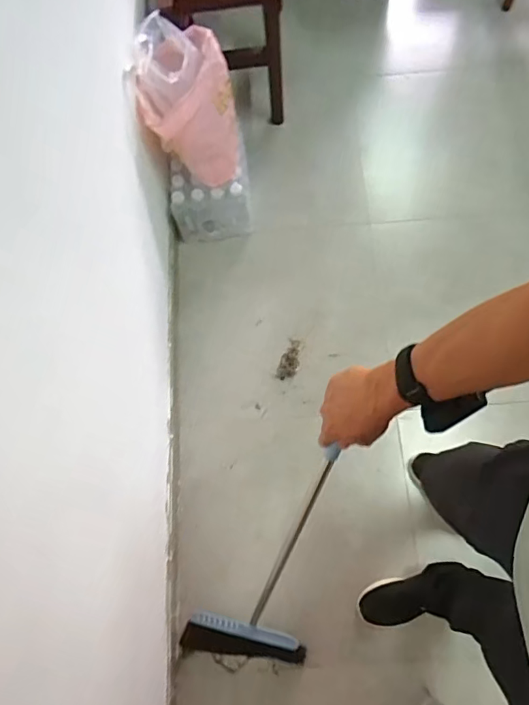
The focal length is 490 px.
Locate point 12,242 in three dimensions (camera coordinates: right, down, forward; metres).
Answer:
(-0.629, -0.271, 1.270)

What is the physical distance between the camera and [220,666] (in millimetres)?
1084

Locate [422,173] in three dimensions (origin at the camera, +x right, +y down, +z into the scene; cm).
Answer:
(52.2, -58.1, 163.8)

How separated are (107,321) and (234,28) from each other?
1.083 meters

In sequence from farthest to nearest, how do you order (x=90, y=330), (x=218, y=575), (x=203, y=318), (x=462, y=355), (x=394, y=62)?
(x=394, y=62) → (x=203, y=318) → (x=90, y=330) → (x=218, y=575) → (x=462, y=355)

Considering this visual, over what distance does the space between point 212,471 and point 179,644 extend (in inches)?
16.09

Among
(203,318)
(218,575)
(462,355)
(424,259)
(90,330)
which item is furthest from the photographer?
(424,259)

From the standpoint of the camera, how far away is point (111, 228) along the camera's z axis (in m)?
1.360

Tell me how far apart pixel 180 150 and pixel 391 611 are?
123.7 centimetres

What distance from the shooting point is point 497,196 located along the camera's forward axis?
5.125ft

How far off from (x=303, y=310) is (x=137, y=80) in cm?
71.4

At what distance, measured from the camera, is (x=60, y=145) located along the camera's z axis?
1304 mm

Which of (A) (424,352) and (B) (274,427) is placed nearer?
(A) (424,352)

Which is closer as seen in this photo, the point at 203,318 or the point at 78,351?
the point at 78,351

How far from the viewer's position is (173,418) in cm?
127.7

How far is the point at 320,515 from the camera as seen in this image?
1.204 metres

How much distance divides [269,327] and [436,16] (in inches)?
51.30

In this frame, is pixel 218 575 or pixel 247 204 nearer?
pixel 218 575

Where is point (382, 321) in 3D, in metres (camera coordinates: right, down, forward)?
(0.358, -0.090, 1.474)

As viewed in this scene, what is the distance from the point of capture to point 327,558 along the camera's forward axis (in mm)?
1163

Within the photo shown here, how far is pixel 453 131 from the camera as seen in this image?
1672mm

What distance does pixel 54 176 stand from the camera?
1.308m

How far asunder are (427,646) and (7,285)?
132.2 centimetres
